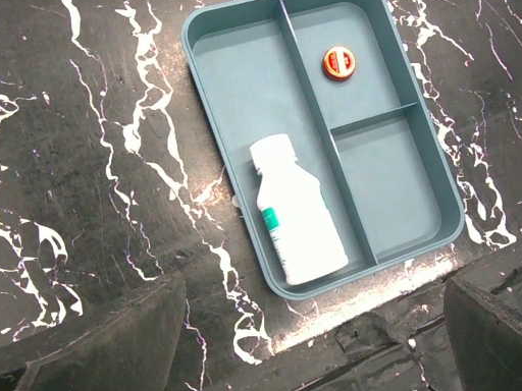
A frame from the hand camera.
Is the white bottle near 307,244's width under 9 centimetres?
yep

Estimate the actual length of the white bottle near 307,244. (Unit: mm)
100 millimetres

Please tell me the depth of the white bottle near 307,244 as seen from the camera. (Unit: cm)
29.4 centimetres

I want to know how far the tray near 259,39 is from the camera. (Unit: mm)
339 millimetres

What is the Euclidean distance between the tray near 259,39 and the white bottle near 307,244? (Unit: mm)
168 millimetres

